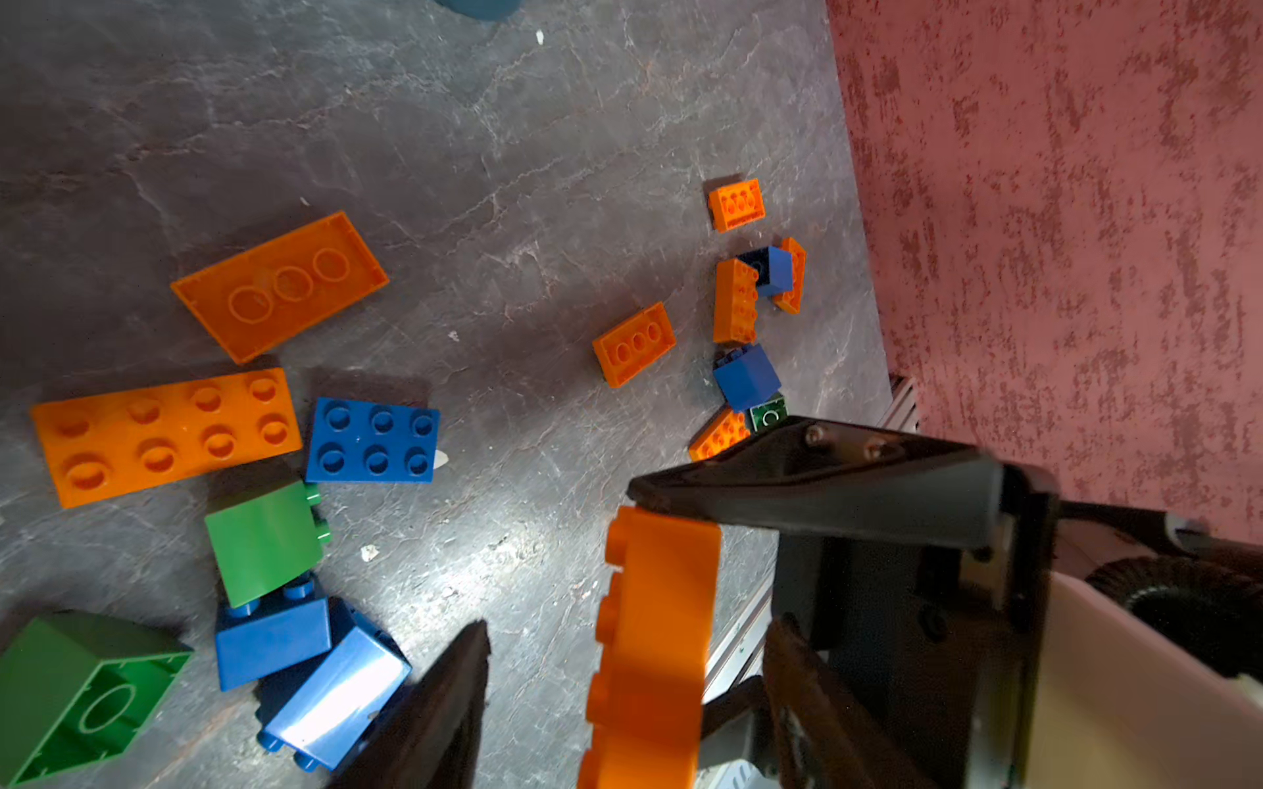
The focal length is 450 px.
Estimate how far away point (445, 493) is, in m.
0.227
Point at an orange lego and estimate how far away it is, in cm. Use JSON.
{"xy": [265, 294], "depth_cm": 17.2}
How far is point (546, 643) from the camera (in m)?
0.263
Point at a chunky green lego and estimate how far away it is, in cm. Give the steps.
Pixel: (270, 535)
Endpoints: (257, 489), (284, 584)
Size in the image = sqrt((284 - 257)**2 + (584 - 489)**2) = 99 px
Physical size ~ 3.4 cm
Distance from the camera = focal length * physical size / size in the image = 450 * 3.4 / 99 = 15.5 cm
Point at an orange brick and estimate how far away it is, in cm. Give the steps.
Pixel: (638, 340)
Endpoints: (622, 322), (649, 364)
Size in the image = sqrt((649 - 622)**2 + (364 - 322)**2) = 50 px
Physical size ~ 3.4 cm
Distance from the camera = focal length * physical size / size in the image = 450 * 3.4 / 50 = 30.6 cm
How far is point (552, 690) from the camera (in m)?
0.265
